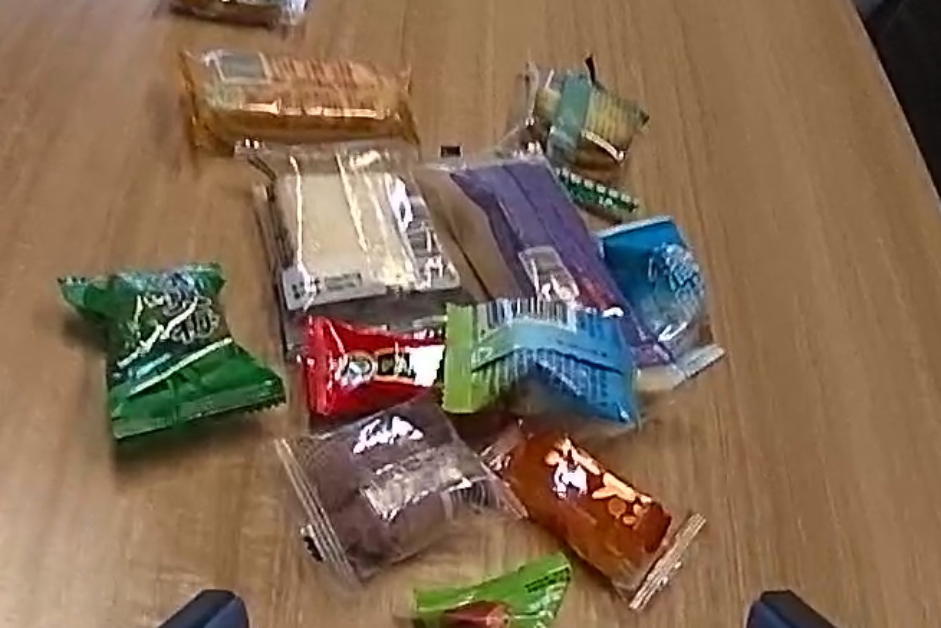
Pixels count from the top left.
(1) If a strip of tape covers one side edge of the picture far enough to hide the purple-brown packet seen at (391,495) but not the dark green packet seen at (168,351), which edge is it on: right or left?
Solution: right
(2) A curtain drawn sideways across the camera's view hides the purple-brown packet seen at (391,495) sooner than the orange bar seen at (592,509). Was it drawn from the right or left?
Solution: left
(3) A tool is carried from the dark green packet seen at (168,351) straight over to the orange bar seen at (592,509). Does it head right or left in the picture?
Solution: right
